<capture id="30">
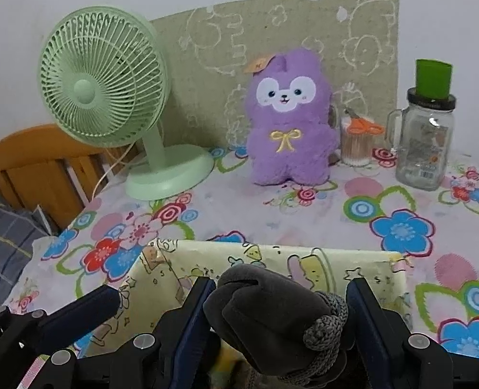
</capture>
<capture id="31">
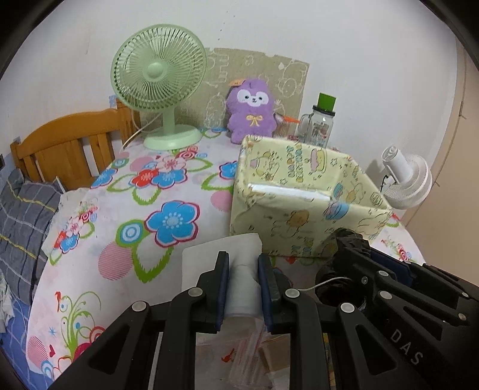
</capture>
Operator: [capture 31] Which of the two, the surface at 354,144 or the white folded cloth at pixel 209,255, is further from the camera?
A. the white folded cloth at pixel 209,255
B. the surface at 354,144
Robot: B. the surface at 354,144
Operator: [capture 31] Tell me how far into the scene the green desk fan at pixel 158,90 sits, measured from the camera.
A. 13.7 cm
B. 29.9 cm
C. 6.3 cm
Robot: B. 29.9 cm
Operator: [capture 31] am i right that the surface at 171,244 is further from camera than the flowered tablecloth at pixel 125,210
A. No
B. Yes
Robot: A. No
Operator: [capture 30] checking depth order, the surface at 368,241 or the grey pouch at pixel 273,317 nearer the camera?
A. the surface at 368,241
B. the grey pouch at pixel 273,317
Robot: B. the grey pouch at pixel 273,317
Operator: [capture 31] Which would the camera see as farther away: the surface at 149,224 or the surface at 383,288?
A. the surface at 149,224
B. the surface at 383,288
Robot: A. the surface at 149,224
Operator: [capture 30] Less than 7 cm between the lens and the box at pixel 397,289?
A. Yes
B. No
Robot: B. No
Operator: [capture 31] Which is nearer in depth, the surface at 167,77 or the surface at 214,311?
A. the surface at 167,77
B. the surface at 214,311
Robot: B. the surface at 214,311
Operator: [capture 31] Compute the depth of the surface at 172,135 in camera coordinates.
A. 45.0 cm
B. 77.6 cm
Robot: A. 45.0 cm
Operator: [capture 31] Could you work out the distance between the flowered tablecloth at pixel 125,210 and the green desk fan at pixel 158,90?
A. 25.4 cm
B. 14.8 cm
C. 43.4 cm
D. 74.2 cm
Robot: A. 25.4 cm
